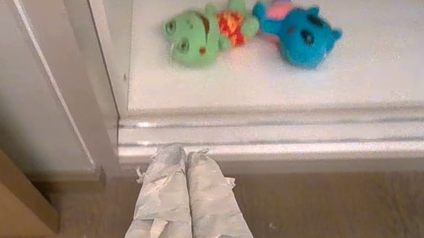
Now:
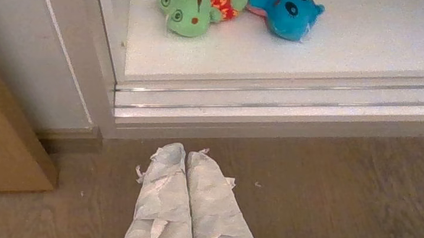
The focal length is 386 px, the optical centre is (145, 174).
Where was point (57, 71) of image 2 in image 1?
[54, 119]
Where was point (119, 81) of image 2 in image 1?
[122, 116]
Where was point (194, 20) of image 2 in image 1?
[202, 50]
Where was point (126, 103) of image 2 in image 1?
[130, 140]
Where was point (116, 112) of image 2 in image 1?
[120, 151]
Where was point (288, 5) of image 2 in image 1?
[303, 33]
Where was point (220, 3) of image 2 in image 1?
[230, 31]
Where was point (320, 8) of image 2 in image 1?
[337, 33]
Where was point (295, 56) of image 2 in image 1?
[311, 85]
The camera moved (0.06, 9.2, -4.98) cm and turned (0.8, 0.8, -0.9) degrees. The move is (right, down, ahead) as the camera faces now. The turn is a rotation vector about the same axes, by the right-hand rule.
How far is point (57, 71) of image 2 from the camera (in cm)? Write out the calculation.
Match in image 1: (54, 119)
Lens distortion: small
Without the rotation = (54, 119) rotated by (-0.8, -0.8, 0.9) degrees = (49, 123)
Parallax in y = 123 - 71 = 52 px
Pixels from centre = 123 - 174 = -51 px
Depth = (focal length * move down - pixels from centre * move ahead) / parallax = (386 * 9.2 - (-51) * (-4.98)) / 52 = (3551.2 - 253.98) / 52 = 3297.22 / 52 = 63.4 cm
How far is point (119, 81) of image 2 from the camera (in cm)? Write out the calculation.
Match in image 1: (122, 116)
Lens distortion: small
Without the rotation = (122, 116) rotated by (-0.8, -0.8, 0.9) degrees = (118, 121)
Parallax in y = 121 - 81 = 40 px
Pixels from centre = 121 - 174 = -53 px
Depth = (focal length * move down - pixels from centre * move ahead) / parallax = (386 * 9.2 - (-53) * (-4.98)) / 40 = (3551.2 - 263.94) / 40 = 3287.26 / 40 = 82.2 cm
